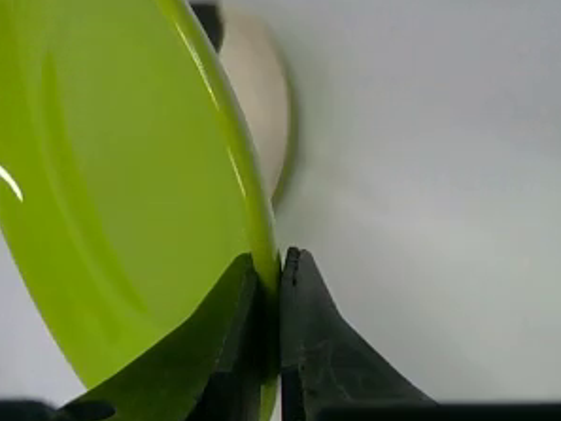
From where this photo was taken, how far away is the plate located at (91, 148)? Answer in inches. Digits only.
8.3
Could you estimate how far point (325, 393) is from the camera? Answer in inches. Digits only.
3.2
What depth would a depth sensor at the camera report for point (106, 91)? Answer in inches. Digits only.
7.8
What distance is point (210, 184) from the camera at? Answer in inches. Digits only.
6.9
Roughly how much farther back than point (223, 408) is point (170, 114)? Answer in inches. Digits only.
4.0
I want to know how far point (93, 399) is from the camera. Answer in inches. Digits only.
3.1
How much distance lies between point (210, 184) and the plate located at (91, 148), point to point? Answer in inches. Digits only.
2.1
From where this photo was taken, how far away is point (297, 134)? Answer in inches. Digits only.
14.6
